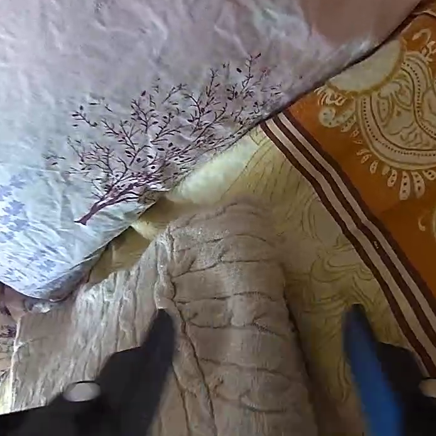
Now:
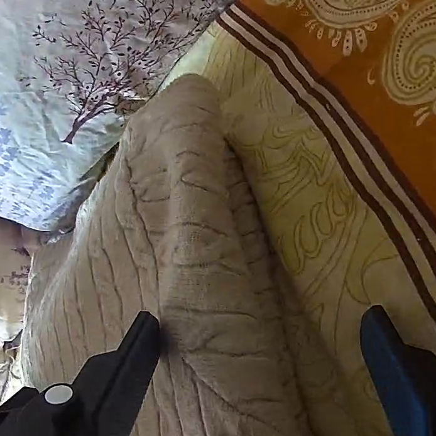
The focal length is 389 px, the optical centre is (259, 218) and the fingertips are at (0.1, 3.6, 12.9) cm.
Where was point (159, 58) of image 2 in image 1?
[196, 156]
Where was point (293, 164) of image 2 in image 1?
[342, 300]
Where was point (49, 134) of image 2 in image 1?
[64, 214]
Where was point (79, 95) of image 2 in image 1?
[106, 181]
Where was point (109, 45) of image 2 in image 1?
[151, 138]
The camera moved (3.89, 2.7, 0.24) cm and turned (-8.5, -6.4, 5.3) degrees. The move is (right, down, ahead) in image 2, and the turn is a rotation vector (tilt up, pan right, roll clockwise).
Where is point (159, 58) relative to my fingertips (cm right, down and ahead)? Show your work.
Same point in image 1: (196, 156)
Lens distortion: too large to triangulate
Estimated depth ~ 19.2 cm
Right of the camera ~ -5.4 cm
Down from the camera ~ -8.6 cm
From the fingertips = (right, down, depth) - fingertips = (-5.4, -8.6, 19.2) - (0.1, 3.6, 12.9) = (-5.5, -12.2, 6.3) cm
Between the fingers? no
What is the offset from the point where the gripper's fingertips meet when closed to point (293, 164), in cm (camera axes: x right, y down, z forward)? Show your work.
Same point in image 1: (342, 300)
Lens distortion: small
Without the rotation = (342, 300) rotated by (8.5, 6.4, -5.3) degrees = (391, 233)
Shift in x = 391 - 293 = 98 px
Pixels from centre = 391 - 259 = 132 px
Depth = (focal length * move right - pixels from centre * move ahead) / shift = (389 * 3.89 - 132 * 0.24) / 98 = (1513.21 - 31.68) / 98 = 1481.53 / 98 = 15.1 cm
Right of the camera = (x - centre x) * depth / focal length = (293 - 259) * 15.1 / 389 = 1.3 cm
Down from the camera = (y - centre y) * depth / focal length = (164 - 218) * 15.1 / 389 = -2.1 cm
From the fingertips = (right, down, depth) - fingertips = (1.3, -2.1, 15.1) - (0.1, 3.6, 12.9) = (1.2, -5.7, 2.2) cm
Between the fingers? no
